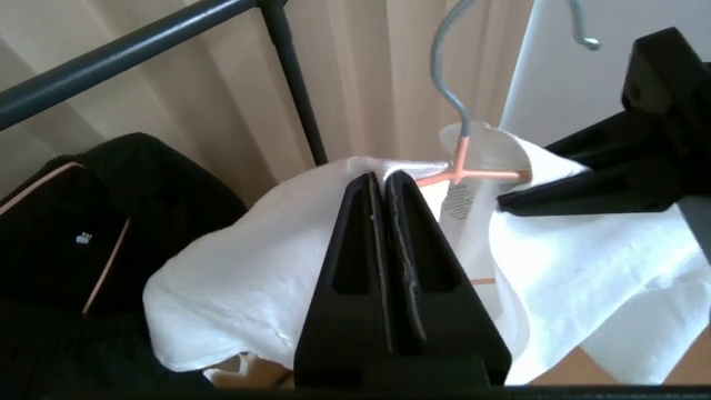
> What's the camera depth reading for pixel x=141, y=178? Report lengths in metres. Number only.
0.466
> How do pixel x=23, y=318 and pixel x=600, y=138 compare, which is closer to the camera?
pixel x=600, y=138
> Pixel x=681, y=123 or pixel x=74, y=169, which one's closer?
pixel x=681, y=123
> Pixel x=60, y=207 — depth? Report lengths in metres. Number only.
0.385
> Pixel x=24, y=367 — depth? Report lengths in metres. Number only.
0.324
